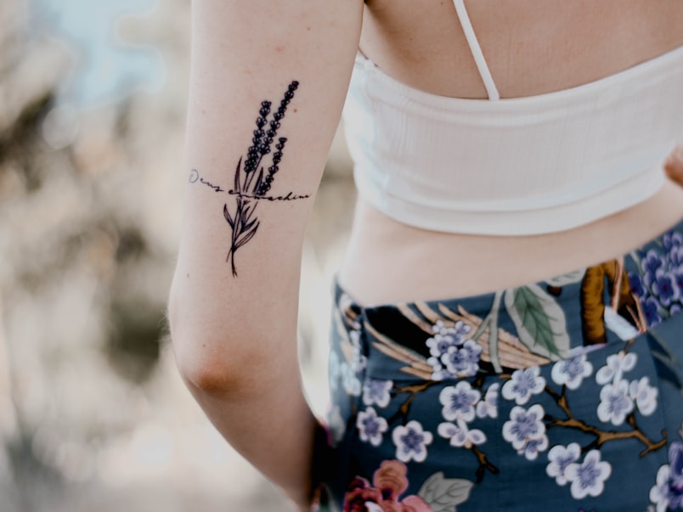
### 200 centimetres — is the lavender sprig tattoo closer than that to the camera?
Yep

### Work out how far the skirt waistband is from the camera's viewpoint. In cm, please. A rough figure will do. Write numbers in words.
Eighty-seven centimetres

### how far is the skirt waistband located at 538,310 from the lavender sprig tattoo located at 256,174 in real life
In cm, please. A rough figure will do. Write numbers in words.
Twenty-two centimetres

